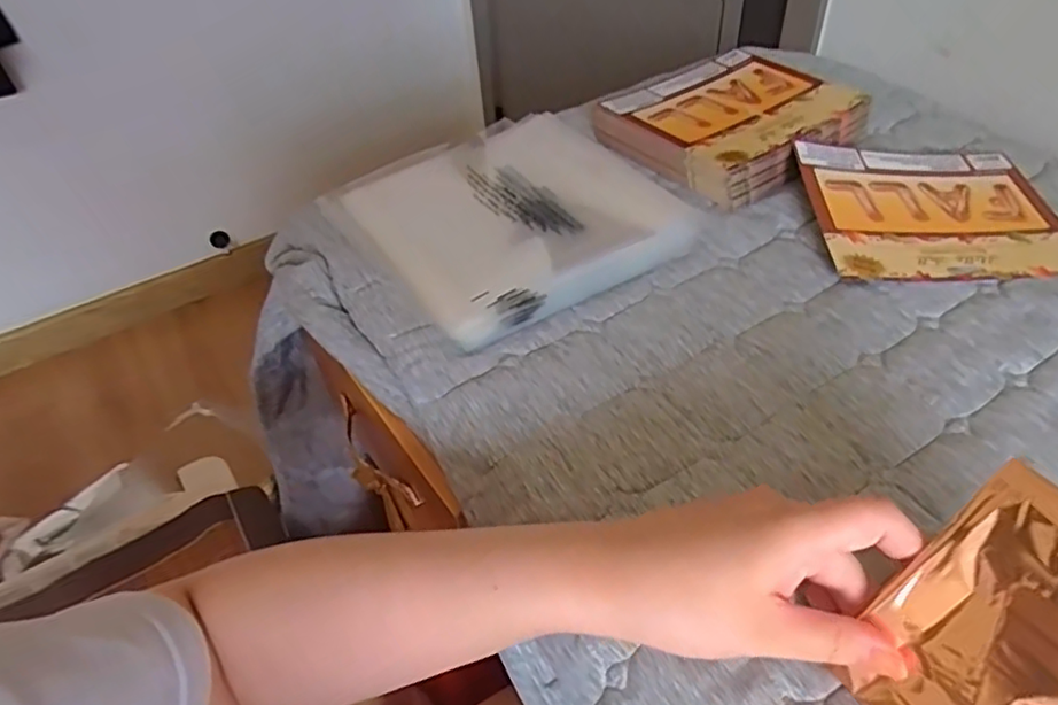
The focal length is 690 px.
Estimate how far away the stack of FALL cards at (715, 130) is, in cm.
64.9
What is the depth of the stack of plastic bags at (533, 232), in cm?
56.4
